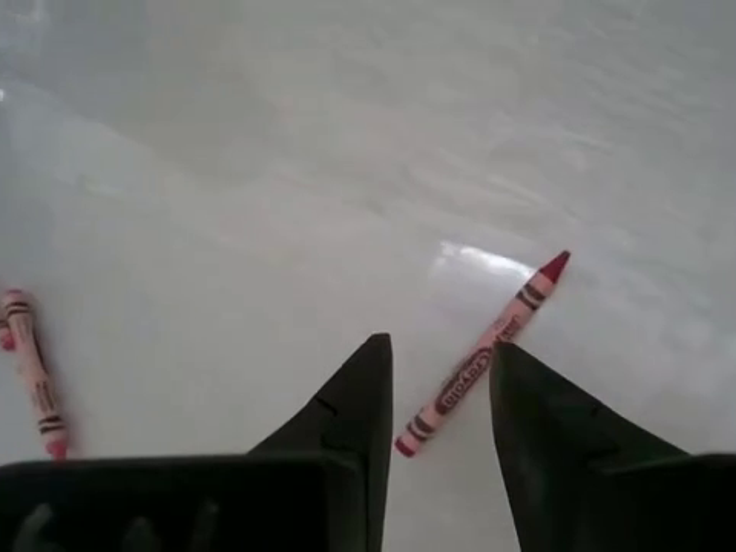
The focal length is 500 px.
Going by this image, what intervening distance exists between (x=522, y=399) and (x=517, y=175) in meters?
0.113

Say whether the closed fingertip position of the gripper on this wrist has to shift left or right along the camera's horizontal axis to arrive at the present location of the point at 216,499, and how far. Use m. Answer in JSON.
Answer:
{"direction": "left", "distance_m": 0.027}

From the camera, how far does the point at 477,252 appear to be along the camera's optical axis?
6.86 inches

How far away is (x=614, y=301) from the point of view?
154 mm

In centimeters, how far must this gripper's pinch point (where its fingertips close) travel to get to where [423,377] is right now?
6.7

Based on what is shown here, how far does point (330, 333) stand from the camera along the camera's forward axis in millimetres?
188

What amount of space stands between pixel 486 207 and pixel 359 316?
61mm

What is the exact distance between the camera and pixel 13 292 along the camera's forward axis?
0.262 metres

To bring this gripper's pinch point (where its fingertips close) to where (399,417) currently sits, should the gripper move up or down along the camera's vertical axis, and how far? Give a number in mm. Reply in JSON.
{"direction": "down", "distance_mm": 31}

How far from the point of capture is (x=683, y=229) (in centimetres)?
14.9

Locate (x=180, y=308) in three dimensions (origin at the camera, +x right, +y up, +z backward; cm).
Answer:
(-8.0, -1.4, -21.7)

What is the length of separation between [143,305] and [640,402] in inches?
7.91

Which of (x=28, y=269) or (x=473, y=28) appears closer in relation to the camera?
(x=473, y=28)

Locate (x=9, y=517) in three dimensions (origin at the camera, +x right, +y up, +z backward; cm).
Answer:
(-2.5, -1.7, -3.6)

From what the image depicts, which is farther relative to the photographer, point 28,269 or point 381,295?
point 28,269

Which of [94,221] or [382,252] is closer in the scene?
[382,252]

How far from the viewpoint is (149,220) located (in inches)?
9.32

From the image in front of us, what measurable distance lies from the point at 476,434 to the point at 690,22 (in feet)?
0.518

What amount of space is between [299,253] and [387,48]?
3.64 inches

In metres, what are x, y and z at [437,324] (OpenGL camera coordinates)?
(0.025, -0.017, -0.174)

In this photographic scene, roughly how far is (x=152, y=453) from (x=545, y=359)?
16.2 cm

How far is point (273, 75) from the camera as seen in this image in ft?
0.738

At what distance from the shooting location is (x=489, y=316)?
0.168m

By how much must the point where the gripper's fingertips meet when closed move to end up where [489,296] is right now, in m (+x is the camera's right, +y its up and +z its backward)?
(0.026, 0.012, -0.061)

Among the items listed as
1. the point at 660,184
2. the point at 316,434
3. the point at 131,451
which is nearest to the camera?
the point at 316,434

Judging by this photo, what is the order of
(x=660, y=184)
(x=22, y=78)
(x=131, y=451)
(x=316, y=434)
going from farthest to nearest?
(x=22, y=78) → (x=131, y=451) → (x=660, y=184) → (x=316, y=434)

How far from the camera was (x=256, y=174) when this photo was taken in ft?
0.712
